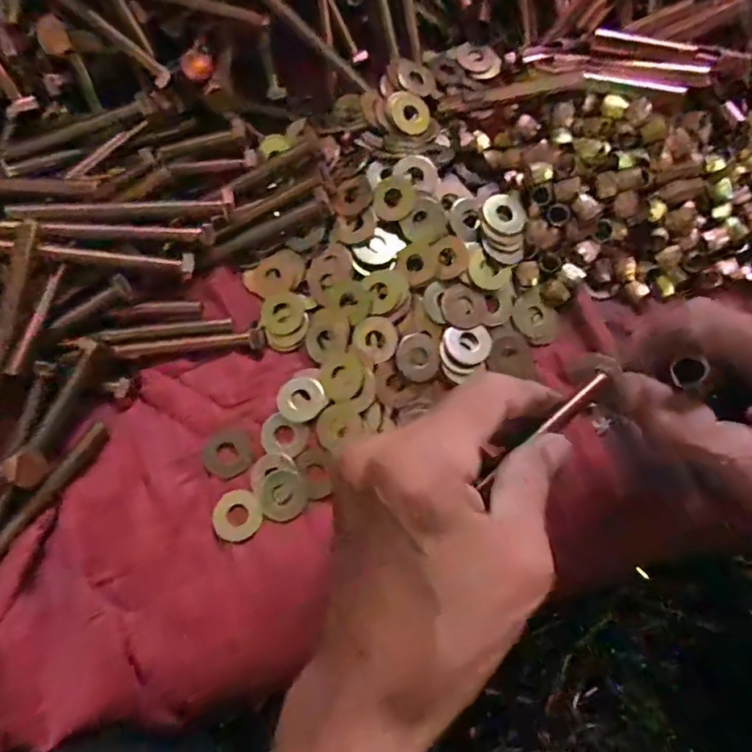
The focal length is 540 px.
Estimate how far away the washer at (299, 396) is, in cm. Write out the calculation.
Opposite edges: (276, 400), (329, 400)
Actual size: about 2.8 cm
Size in pixels = 329 - 276 = 53 px
Depth = focal length * actual size / size in pixels = 540 * 2.8 / 53 = 28.5 cm
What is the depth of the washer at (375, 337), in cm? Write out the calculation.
Opposite edges: (375, 316), (375, 364)
Actual size: about 2.5 cm
Size in pixels = 364 - 316 = 48 px
Depth = focal length * actual size / size in pixels = 540 * 2.5 / 48 = 28.1 cm
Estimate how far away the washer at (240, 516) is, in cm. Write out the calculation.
Opposite edges: (237, 489), (237, 544)
Actual size: about 2.7 cm
Size in pixels = 544 - 489 = 55 px
Depth = focal length * actual size / size in pixels = 540 * 2.7 / 55 = 26.5 cm
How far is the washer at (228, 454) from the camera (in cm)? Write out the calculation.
Opposite edges: (201, 455), (255, 455)
Actual size: about 2.8 cm
Size in pixels = 255 - 201 = 54 px
Depth = focal length * actual size / size in pixels = 540 * 2.8 / 54 = 28.0 cm
